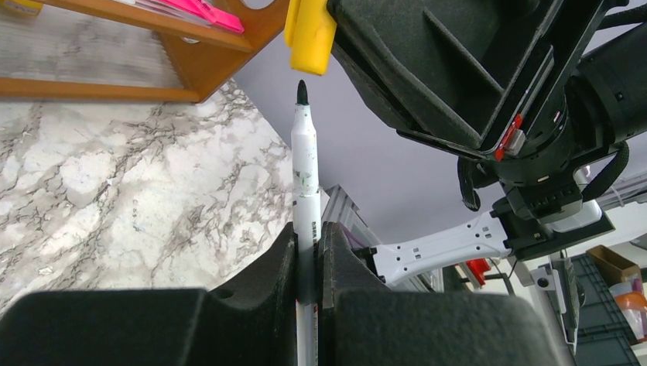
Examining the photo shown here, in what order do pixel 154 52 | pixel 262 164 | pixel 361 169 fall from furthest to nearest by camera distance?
1. pixel 361 169
2. pixel 262 164
3. pixel 154 52

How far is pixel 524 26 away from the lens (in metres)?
0.133

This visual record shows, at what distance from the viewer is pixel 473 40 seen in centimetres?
12.9

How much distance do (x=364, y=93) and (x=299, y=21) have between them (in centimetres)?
5.7

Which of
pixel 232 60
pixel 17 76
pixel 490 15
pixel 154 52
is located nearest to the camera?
pixel 490 15

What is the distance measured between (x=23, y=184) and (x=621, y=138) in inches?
19.69

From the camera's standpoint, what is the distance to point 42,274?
320 mm

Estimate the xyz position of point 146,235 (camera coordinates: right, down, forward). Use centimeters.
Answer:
(-22.0, 6.5, 41.6)

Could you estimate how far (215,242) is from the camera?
49.2 centimetres

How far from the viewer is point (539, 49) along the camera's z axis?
13.2 cm

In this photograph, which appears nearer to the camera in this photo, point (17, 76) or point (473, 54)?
point (473, 54)

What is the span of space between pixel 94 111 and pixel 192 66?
0.180 metres

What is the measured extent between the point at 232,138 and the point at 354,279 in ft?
1.899

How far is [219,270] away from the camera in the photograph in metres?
0.476

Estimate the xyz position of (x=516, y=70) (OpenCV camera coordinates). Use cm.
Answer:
(7.6, -4.5, 13.1)

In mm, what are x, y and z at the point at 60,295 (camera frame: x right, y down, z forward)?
(-26, 11, 33)

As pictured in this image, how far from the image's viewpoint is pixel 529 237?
0.452 meters

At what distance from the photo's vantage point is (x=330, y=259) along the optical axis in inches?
3.81

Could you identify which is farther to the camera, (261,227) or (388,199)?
(388,199)

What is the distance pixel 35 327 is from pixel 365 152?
2.507ft

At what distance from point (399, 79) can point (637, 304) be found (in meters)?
2.774

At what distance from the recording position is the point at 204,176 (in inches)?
20.93

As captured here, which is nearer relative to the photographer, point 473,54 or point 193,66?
point 473,54
